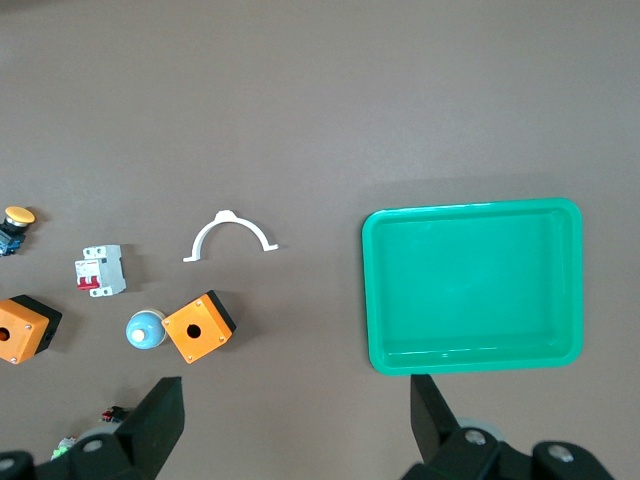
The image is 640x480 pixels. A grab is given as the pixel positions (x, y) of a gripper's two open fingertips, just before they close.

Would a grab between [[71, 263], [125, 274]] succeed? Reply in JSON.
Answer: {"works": true}

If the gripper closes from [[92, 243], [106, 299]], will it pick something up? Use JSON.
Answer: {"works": true}

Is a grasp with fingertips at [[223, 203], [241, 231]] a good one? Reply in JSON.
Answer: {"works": true}

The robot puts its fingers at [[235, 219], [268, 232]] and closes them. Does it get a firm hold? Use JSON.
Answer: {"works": false, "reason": "finger_hits_object"}

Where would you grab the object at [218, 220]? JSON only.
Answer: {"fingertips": [[224, 204], [228, 228]]}

